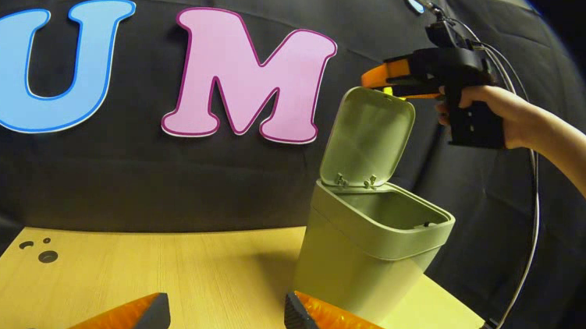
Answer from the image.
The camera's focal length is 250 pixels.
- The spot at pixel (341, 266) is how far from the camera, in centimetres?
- The camera is 32.9 cm from the spot at pixel (341, 266).
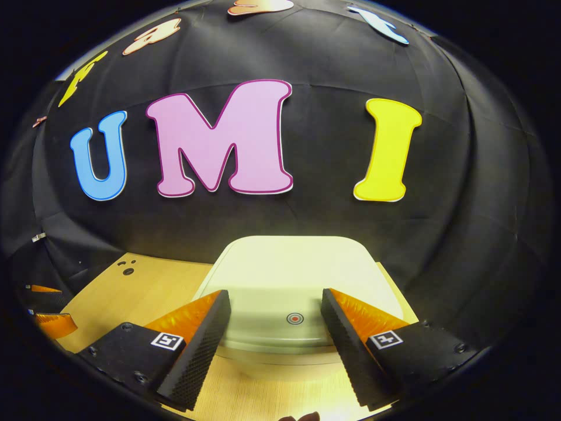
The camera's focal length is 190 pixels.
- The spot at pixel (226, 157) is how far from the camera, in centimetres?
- The camera is 39.8 cm from the spot at pixel (226, 157).
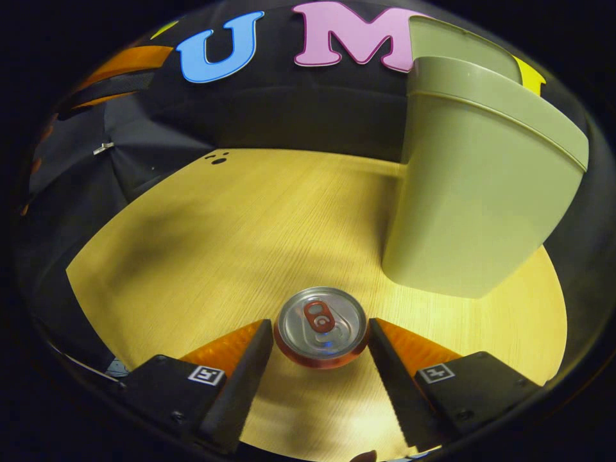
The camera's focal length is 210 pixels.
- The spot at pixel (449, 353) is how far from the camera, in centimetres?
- The camera is 7.1 cm from the spot at pixel (449, 353).
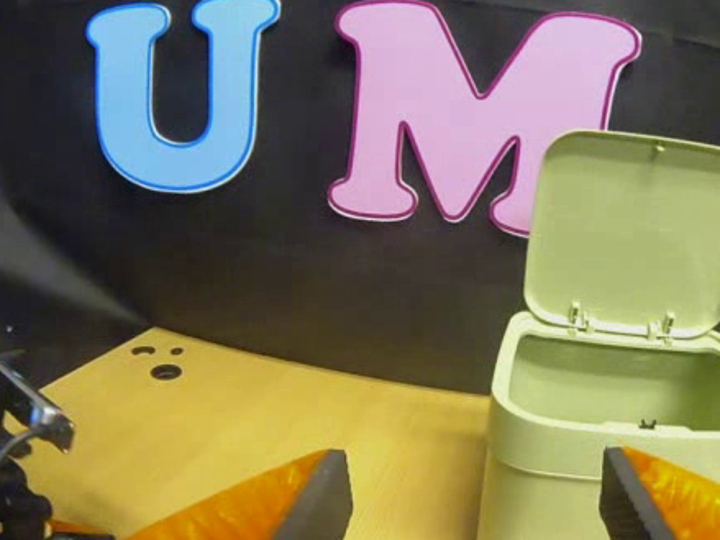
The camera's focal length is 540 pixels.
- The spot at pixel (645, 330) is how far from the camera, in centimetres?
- The camera is 43.6 cm from the spot at pixel (645, 330).
